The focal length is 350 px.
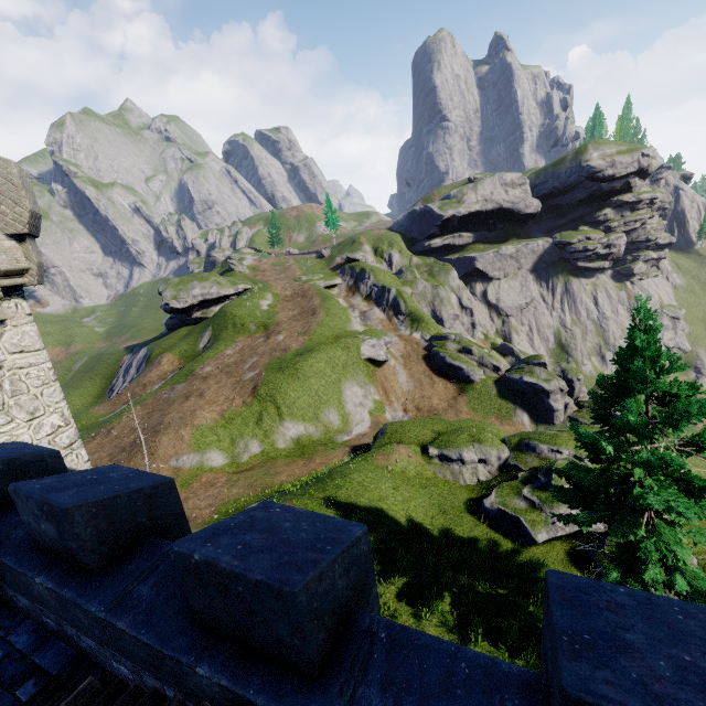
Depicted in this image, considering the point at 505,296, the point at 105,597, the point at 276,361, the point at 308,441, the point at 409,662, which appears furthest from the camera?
the point at 505,296

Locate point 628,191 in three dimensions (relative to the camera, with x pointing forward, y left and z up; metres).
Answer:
(64.75, -50.48, 29.64)

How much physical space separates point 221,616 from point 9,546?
387cm

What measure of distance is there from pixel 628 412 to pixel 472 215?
62.5 meters

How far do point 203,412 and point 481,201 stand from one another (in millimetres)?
60571

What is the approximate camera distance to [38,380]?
10375mm

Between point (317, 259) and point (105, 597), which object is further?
point (317, 259)

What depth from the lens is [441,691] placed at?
105 inches

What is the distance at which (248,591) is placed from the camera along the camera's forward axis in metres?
2.79

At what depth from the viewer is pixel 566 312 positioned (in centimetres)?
6694

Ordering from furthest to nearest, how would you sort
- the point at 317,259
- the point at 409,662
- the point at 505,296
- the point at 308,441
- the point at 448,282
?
the point at 317,259, the point at 505,296, the point at 448,282, the point at 308,441, the point at 409,662

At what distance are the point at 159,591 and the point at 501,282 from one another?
7211 centimetres

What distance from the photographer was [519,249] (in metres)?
66.2

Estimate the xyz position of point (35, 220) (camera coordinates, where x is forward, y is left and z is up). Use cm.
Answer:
(1006, 904, 379)

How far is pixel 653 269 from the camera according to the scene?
2844 inches

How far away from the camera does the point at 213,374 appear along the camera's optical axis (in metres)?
36.3

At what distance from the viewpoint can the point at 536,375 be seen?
114 ft

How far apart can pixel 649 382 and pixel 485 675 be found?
468 inches

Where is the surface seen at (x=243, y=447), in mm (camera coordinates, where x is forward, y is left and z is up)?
(28891, 8983, -7719)

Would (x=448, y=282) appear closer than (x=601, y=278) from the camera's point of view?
Yes

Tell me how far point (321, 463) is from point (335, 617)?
997 inches

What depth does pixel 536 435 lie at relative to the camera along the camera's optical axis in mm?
23328

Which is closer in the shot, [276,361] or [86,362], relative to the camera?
[276,361]
